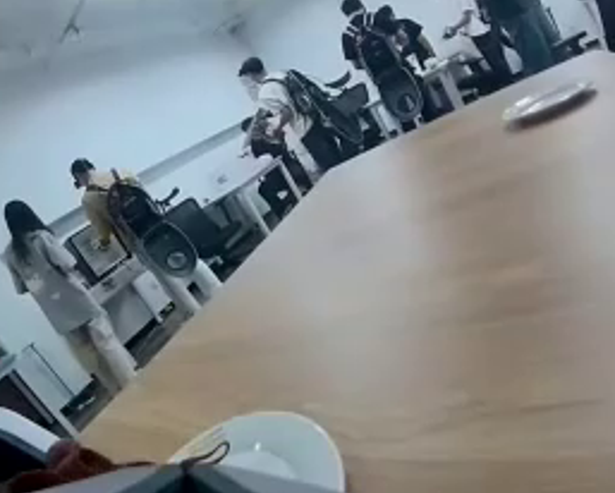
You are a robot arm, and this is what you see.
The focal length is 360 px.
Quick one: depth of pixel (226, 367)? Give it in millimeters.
Estimated at 365 mm.
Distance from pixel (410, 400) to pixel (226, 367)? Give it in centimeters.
Estimated: 21.1 cm.
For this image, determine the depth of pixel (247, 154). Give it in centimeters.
409.1 cm from the camera.
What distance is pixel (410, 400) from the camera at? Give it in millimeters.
I'd estimate 219 mm.
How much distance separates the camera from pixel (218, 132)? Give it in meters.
4.633 m or so.
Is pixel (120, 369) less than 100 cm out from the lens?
no
